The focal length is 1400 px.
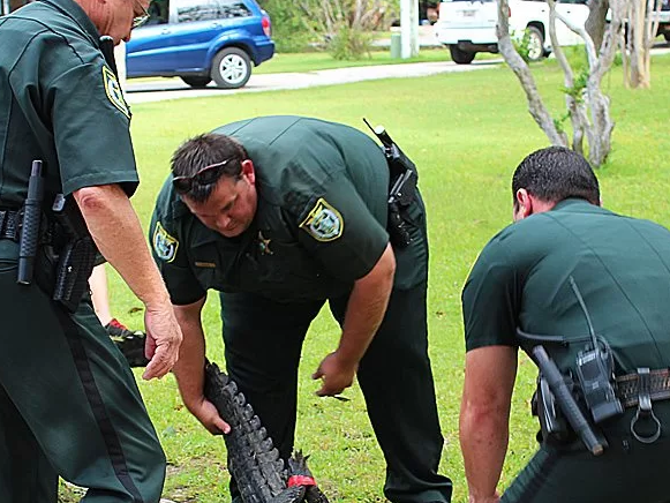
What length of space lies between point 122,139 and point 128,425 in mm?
705

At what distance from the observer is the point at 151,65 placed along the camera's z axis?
26.1 metres

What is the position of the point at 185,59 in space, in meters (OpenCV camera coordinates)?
(-2.76, -3.53, 25.93)

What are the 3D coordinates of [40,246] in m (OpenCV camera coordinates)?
(-0.71, -0.01, 3.38)

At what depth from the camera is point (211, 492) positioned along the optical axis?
17.6 feet

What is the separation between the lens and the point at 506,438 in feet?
11.2

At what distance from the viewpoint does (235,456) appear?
15.4 ft

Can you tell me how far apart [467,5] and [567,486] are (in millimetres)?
25717

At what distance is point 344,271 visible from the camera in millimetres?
4313

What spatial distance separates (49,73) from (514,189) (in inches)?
46.9

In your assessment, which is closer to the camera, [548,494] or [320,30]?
[548,494]

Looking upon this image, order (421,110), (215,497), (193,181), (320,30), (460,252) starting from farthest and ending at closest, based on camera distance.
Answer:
(320,30) > (421,110) > (460,252) > (215,497) > (193,181)

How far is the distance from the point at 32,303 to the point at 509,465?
2.65 meters

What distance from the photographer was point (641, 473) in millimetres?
2995

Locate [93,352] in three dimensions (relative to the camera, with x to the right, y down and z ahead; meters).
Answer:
(-0.59, 0.25, 3.46)

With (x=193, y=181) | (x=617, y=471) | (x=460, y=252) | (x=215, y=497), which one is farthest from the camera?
(x=460, y=252)

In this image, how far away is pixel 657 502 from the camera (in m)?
3.07

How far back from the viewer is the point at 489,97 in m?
21.5

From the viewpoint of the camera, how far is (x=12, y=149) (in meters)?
3.40

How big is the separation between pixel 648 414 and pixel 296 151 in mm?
1668

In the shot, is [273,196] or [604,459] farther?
[273,196]

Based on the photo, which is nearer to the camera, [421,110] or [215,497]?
[215,497]

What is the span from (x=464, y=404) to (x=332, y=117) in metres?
15.3
